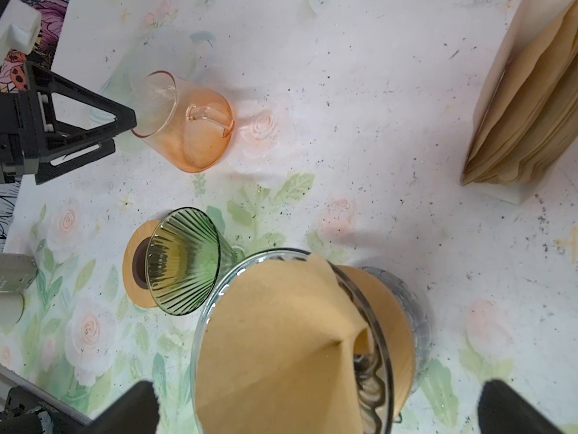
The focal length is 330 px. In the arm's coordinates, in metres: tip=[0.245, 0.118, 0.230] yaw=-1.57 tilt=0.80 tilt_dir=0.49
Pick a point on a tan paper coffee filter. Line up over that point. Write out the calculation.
Tan paper coffee filter: at (276, 405)
Going straight down, the gripper lands at: (362, 365)
Error right in the picture ≈ -0.060 m
Error up in the picture ≈ -0.030 m
Picture right, in the arm's axes = (cos(yaw), sin(yaw)) = (cos(-1.57), sin(-1.57)) = (0.001, -1.000)
Picture up, in the arm's axes = (-sin(yaw), cos(yaw)) = (1.000, 0.001)
Move = error right * picture right + error up * picture up = -0.060 * (0.001, -1.000) + (-0.030) * (1.000, 0.001) = (-0.030, 0.060) m
Target = tip + move = (0.245, 0.118) + (-0.030, 0.060) = (0.215, 0.178) m
Length of the move = sqrt((-0.030)^2 + 0.060^2) = 0.067 m
Lined up already (within 0.02 m)? 0.067 >= 0.02, so no
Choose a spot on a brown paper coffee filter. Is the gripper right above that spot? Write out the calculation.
Brown paper coffee filter: at (529, 100)
Going straight down, the gripper lands at: (362, 365)
Error right in the picture ≈ 0.087 m
Error up in the picture ≈ 0.141 m
Picture right, in the arm's axes = (cos(yaw), sin(yaw)) = (cos(-1.57), sin(-1.57)) = (0.001, -1.000)
Picture up, in the arm's axes = (-sin(yaw), cos(yaw)) = (1.000, 0.001)
Move = error right * picture right + error up * picture up = 0.087 * (0.001, -1.000) + 0.141 * (1.000, 0.001) = (0.141, -0.087) m
Target = tip + move = (0.245, 0.118) + (0.141, -0.087) = (0.386, 0.031) m
Length of the move = sqrt(0.141^2 + (-0.087)^2) = 0.166 m
Lined up (within 0.02 m)? 0.166 >= 0.02, so no
